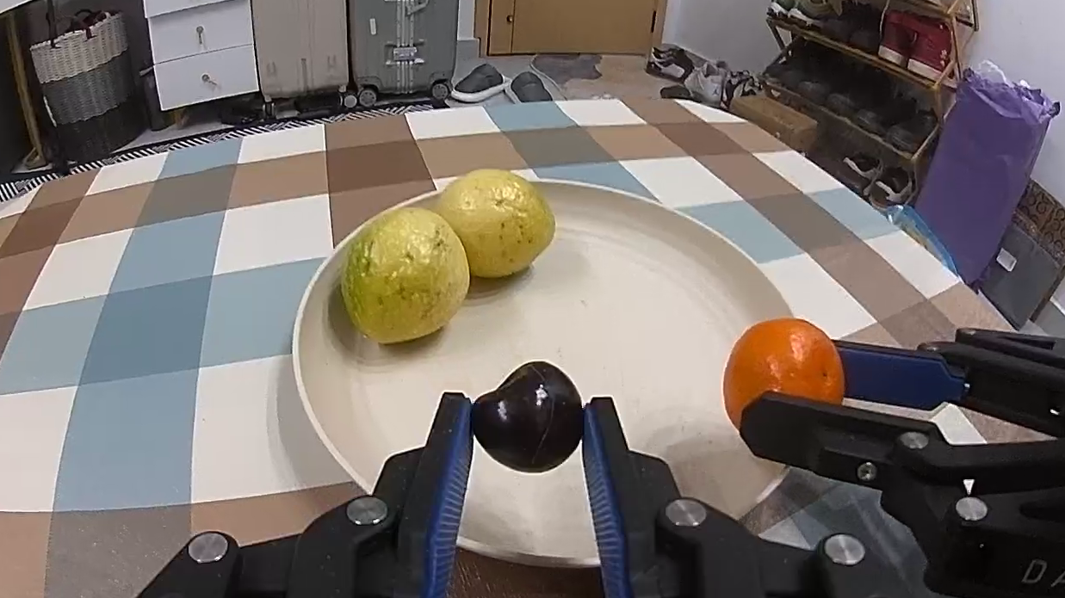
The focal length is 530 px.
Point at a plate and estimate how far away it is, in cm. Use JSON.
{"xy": [639, 299], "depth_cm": 23.9}
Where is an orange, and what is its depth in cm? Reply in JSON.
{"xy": [792, 357], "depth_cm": 13.4}
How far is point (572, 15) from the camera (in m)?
2.173
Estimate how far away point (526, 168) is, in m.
0.343
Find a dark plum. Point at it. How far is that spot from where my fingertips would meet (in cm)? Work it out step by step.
Where the fingertips would meet: at (525, 410), depth ≈ 13.1 cm
Dark plum: at (529, 423), depth ≈ 11.2 cm
Ahead = object depth - fingertip depth = 11.2 - 13.1 = -1.9 cm
Right of the fingertips ≈ 0.1 cm
Down from the fingertips ≈ -0.2 cm
Straight-line distance = sqrt(ahead^2 + right^2 + down^2) = sqrt((-1.9)^2 + 0.1^2 + (-0.2)^2) = 1.9 cm
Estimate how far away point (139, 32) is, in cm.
127.2
